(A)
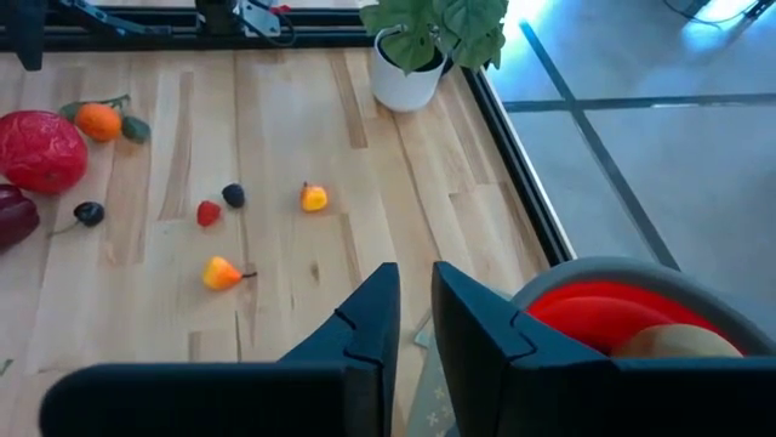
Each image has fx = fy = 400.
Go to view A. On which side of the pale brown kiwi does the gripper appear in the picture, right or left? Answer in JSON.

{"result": "left"}

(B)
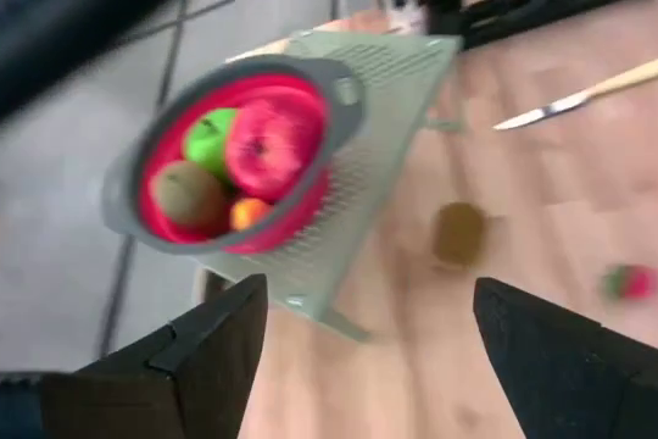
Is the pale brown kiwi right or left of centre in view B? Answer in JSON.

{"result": "left"}

